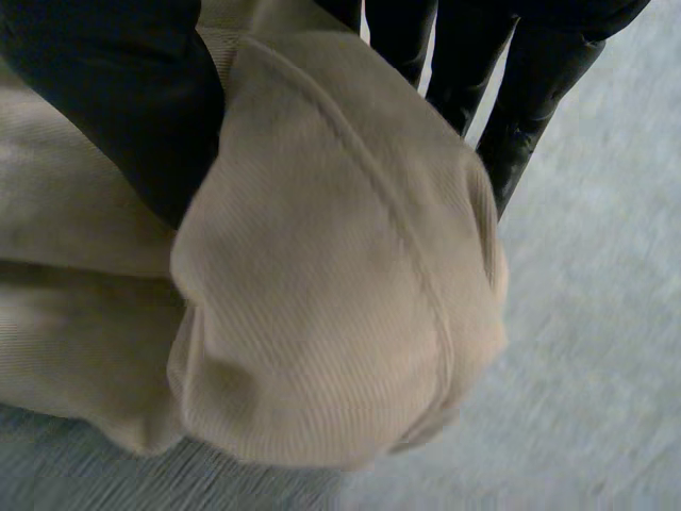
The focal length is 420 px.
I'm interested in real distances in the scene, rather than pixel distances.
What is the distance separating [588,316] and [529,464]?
0.23 m

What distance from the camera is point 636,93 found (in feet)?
1.59

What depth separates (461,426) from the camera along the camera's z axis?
568mm

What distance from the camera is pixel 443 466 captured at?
58.2 centimetres

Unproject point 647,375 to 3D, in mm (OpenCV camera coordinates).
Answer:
(412, 163, 551)

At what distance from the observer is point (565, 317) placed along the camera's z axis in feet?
1.76

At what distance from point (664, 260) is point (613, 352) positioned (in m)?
0.13

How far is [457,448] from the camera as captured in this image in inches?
22.67

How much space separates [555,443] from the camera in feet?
1.88

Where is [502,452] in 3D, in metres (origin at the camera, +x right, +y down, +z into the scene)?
(0.230, 0.278, 0.577)

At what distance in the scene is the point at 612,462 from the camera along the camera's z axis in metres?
0.58

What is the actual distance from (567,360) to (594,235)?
166mm

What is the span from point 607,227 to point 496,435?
12.22 inches

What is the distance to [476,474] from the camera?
0.58 meters

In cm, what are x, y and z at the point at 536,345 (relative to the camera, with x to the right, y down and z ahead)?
(26.0, 12.2, 54.3)

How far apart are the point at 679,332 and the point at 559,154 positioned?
287 mm

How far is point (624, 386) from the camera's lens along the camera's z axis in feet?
1.82

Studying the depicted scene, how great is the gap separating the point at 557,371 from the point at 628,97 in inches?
13.68
